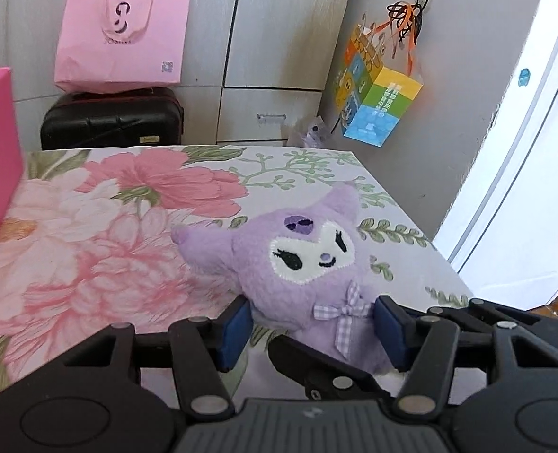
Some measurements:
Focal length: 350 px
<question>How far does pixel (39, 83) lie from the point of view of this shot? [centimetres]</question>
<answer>74.1 centimetres</answer>
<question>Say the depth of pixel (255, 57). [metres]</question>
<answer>0.956 metres</answer>
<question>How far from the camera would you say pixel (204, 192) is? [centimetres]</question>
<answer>32.6 centimetres</answer>
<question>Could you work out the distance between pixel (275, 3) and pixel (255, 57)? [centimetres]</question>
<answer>17.5 centimetres</answer>
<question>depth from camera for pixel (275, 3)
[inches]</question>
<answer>33.7 inches</answer>
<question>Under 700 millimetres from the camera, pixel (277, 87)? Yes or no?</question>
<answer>no</answer>
